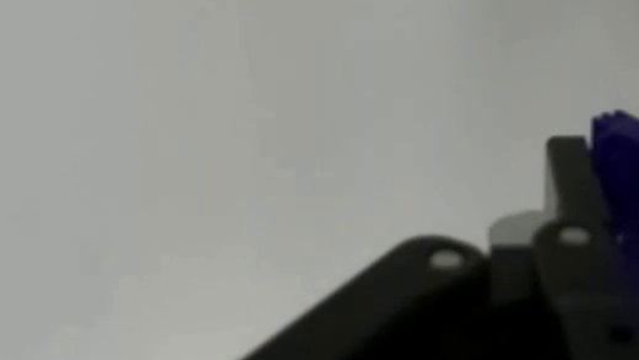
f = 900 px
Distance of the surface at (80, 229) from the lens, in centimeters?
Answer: 29 cm.
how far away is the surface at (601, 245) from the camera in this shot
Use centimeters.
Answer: 12 cm.
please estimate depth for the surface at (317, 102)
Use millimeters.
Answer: 258 mm.
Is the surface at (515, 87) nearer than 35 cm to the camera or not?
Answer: Yes.
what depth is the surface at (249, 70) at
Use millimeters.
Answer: 258 mm.
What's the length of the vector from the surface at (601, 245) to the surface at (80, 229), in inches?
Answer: 8 in.
